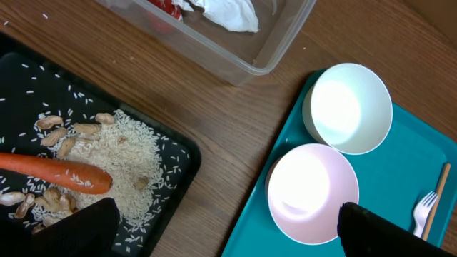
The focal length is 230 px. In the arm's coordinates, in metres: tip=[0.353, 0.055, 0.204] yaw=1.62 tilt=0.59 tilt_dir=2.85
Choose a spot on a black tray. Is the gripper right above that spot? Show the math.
Black tray: at (21, 107)
Going straight down, the gripper lands at: (193, 170)
Gap right in the picture ≈ -0.200 m
Gap up in the picture ≈ 0.073 m
Picture right, in the arm's axes = (cos(yaw), sin(yaw)) = (cos(1.62), sin(1.62)) = (-0.049, 0.999)
Picture up, in the arm's axes = (-sin(yaw), cos(yaw)) = (-0.999, -0.049)
Move = gap right × picture right + gap up × picture up = -0.200 × (-0.049, 0.999) + 0.073 × (-0.999, -0.049) = (-0.063, -0.203) m
Goal = tip + move = (0.353, 0.055) + (-0.063, -0.203) = (0.290, -0.148) m
Length of the move = √((-0.063)² + (-0.203)²) = 0.213 m
Lined up (within 0.02 m)? 0.213 ≥ 0.02, so no
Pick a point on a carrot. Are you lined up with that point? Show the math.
Carrot: at (48, 170)
Going straight down, the gripper lands at: (193, 170)
Gap right in the picture ≈ -0.159 m
Gap up in the picture ≈ 0.002 m
Picture right, in the arm's axes = (cos(yaw), sin(yaw)) = (cos(1.62), sin(1.62)) = (-0.049, 0.999)
Picture up, in the arm's axes = (-sin(yaw), cos(yaw)) = (-0.999, -0.049)
Move = gap right × picture right + gap up × picture up = -0.159 × (-0.049, 0.999) + 0.002 × (-0.999, -0.049) = (0.006, -0.159) m
Goal = tip + move = (0.353, 0.055) + (0.006, -0.159) = (0.359, -0.104) m
Length of the move = √(0.006² + (-0.159)²) = 0.159 m
Lined up (within 0.02 m)? 0.159 ≥ 0.02, so no
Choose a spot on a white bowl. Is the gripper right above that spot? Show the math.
White bowl: at (348, 111)
Going straight down, the gripper lands at: (193, 170)
Gap right in the picture ≈ 0.226 m
Gap up in the picture ≈ 0.084 m
Picture right, in the arm's axes = (cos(yaw), sin(yaw)) = (cos(1.62), sin(1.62)) = (-0.049, 0.999)
Picture up, in the arm's axes = (-sin(yaw), cos(yaw)) = (-0.999, -0.049)
Move = gap right × picture right + gap up × picture up = 0.226 × (-0.049, 0.999) + 0.084 × (-0.999, -0.049) = (-0.095, 0.222) m
Goal = tip + move = (0.353, 0.055) + (-0.095, 0.222) = (0.258, 0.277) m
Length of the move = √((-0.095)² + 0.222²) = 0.241 m
Lined up (within 0.02 m)? 0.241 ≥ 0.02, so no
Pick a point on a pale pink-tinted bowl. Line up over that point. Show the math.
Pale pink-tinted bowl: at (310, 229)
Going straight down, the gripper lands at: (193, 170)
Gap right in the picture ≈ 0.150 m
Gap up in the picture ≈ -0.077 m
Picture right, in the arm's axes = (cos(yaw), sin(yaw)) = (cos(1.62), sin(1.62)) = (-0.049, 0.999)
Picture up, in the arm's axes = (-sin(yaw), cos(yaw)) = (-0.999, -0.049)
Move = gap right × picture right + gap up × picture up = 0.150 × (-0.049, 0.999) + (-0.077) × (-0.999, -0.049) = (0.070, 0.154) m
Goal = tip + move = (0.353, 0.055) + (0.070, 0.154) = (0.423, 0.209) m
Length of the move = √(0.070² + 0.154²) = 0.169 m
Lined up to begin with (within 0.02 m)? 0.169 ≥ 0.02, so no
